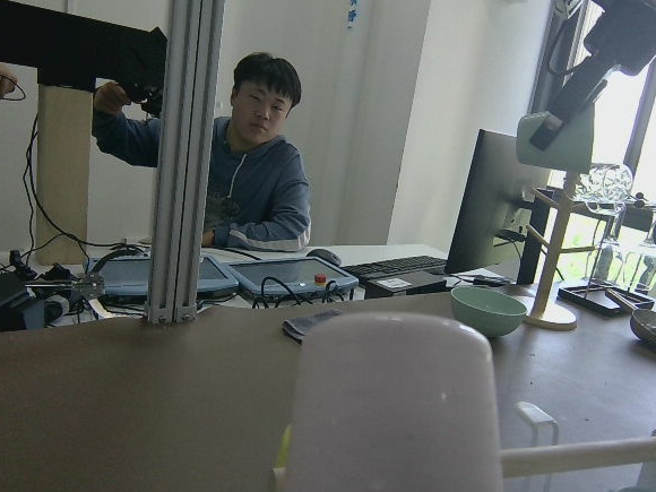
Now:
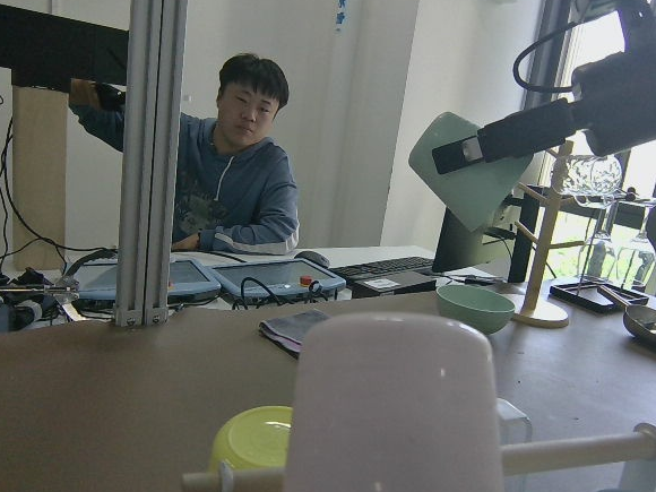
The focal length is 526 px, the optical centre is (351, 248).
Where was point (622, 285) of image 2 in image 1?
[628, 288]
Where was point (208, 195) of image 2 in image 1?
[221, 192]
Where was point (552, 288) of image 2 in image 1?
[560, 291]
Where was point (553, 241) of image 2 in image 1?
[564, 246]
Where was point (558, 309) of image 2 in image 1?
[566, 311]
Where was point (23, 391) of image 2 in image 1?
[68, 386]
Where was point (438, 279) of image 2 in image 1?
[448, 279]
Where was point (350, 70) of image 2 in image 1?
[360, 68]
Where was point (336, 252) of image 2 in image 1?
[346, 250]
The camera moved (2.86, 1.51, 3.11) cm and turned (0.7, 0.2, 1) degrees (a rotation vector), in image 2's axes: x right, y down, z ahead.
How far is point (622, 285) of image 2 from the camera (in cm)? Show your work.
Match in image 1: (628, 288)
Lens distortion: small
Corrected for the turn = (628, 288) rotated by (-0.7, -0.2, -1) degrees = (627, 290)
Shift in x = 627 - 622 = 5 px, too small to triangulate
Depth ≈ 124.4 cm
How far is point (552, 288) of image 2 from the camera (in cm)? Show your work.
Match in image 1: (560, 291)
Lens distortion: small
Corrected for the turn = (560, 291) rotated by (-0.7, -0.2, -1) degrees = (559, 294)
Shift in x = 559 - 552 = 7 px, too small to triangulate
Depth ≈ 119.9 cm
